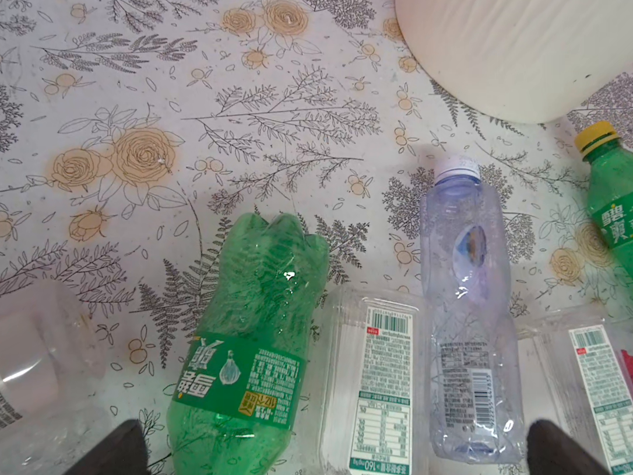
<question>If you covered the right half of this photo with your hand, would most of the yellow cap at (598,133) still be visible?</question>
<answer>no</answer>
<question>Between the claim that the green bottle at (234,405) is further left than the yellow cap at (598,133) and the claim that the yellow cap at (598,133) is further left than the green bottle at (234,405), which is mistaken, the second claim or the first claim?</question>
<answer>the second claim</answer>
<question>Seen from the camera, would moving leftward make the gripper's sideways miss of the green bottle at (234,405) worse?</question>
<answer>no</answer>
<question>Suppose a laser rangefinder on the camera measures both. Which reflection returns later, the yellow cap at (598,133) or the green bottle at (234,405)?</question>
<answer>the yellow cap</answer>
